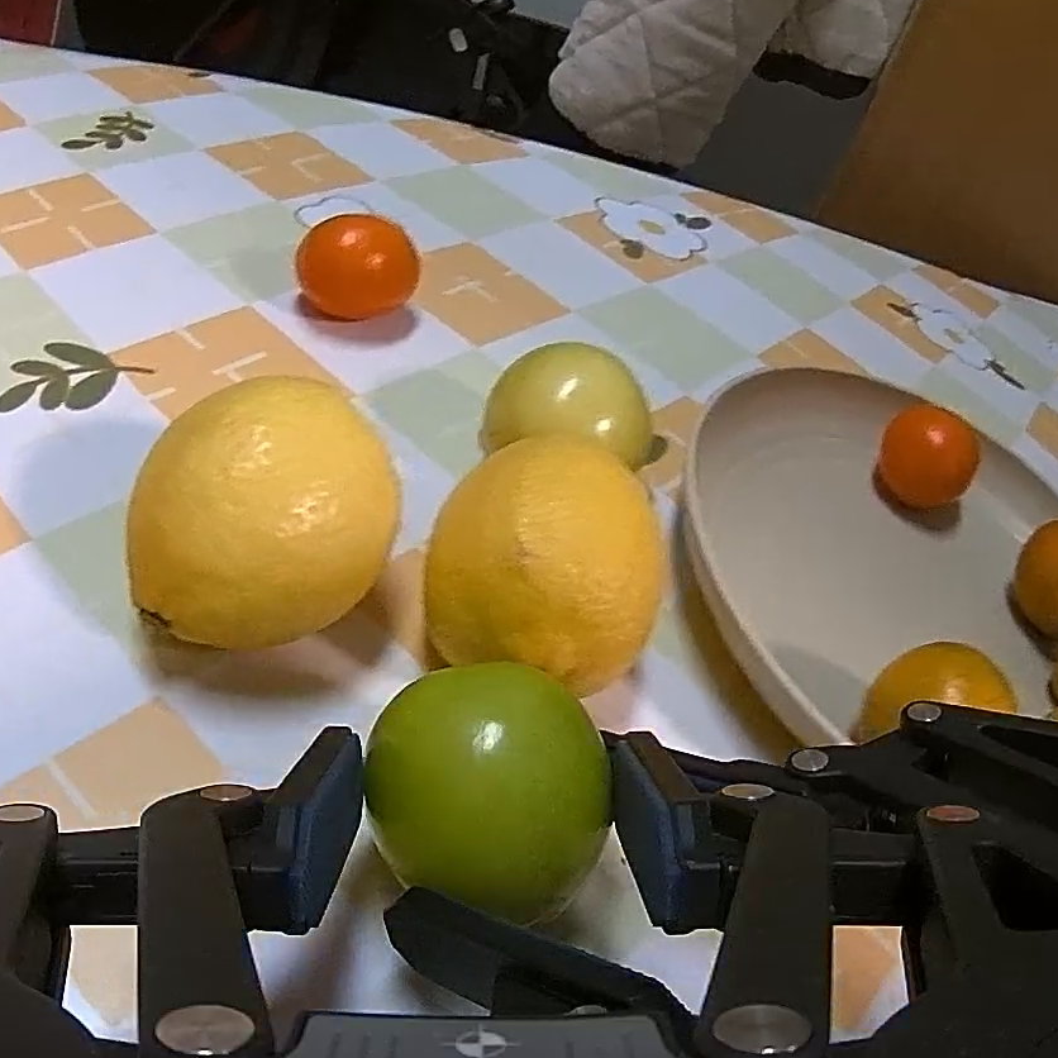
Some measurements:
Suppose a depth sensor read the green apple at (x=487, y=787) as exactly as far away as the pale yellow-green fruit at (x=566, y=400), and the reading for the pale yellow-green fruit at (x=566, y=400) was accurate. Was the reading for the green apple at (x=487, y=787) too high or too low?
too high

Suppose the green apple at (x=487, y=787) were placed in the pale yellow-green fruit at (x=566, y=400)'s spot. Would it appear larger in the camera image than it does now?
no

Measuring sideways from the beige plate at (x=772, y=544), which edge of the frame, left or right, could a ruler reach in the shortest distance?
right

